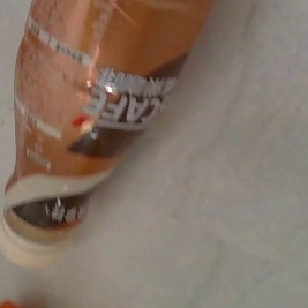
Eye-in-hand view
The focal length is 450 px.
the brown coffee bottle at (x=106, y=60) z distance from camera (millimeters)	139
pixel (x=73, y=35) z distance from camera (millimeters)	136
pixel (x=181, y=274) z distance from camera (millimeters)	203
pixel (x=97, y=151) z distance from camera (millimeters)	161
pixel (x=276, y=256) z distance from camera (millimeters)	184
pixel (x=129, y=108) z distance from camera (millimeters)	152
